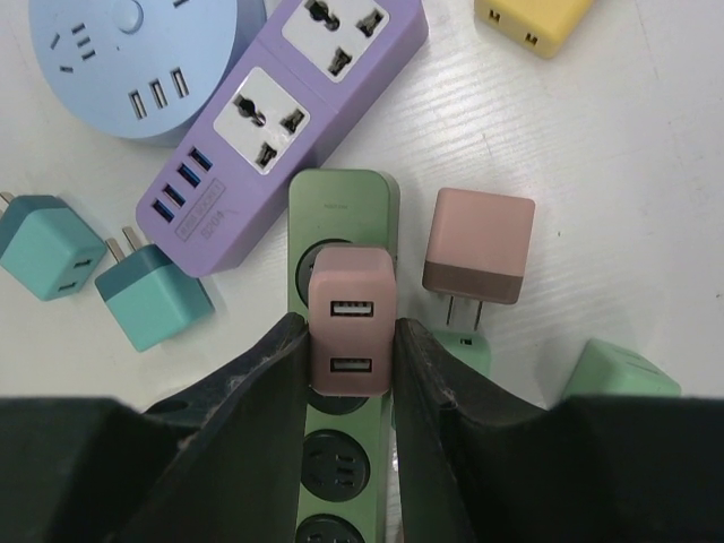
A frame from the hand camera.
To find the round blue socket hub located at (134,67) in the image after spotting the pink plug located at (353,287), should I look right or left? -> left
Listing the green adapter located at (51,251) and the pink plug located at (353,287) by position from left to right, someone accidentally reversed the order. Which ended up last, the pink plug located at (353,287) or the green adapter located at (51,251)? -> the green adapter
Suppose the yellow plug located at (539,23) gets towed away from the round blue socket hub located at (134,67). Which side of the yellow plug located at (539,23) is at the back, left or right? -> left
If the green adapter located at (51,251) is the target, which direction of camera turn would worsen the aim, right or left? -> right
Discarding the one that sits lower in the picture, which of the green adapter located at (51,251) or the round blue socket hub located at (134,67) is kept? -> the round blue socket hub
To push the yellow plug located at (539,23) aside, should the gripper travel along the right or left part of the frame? -> right
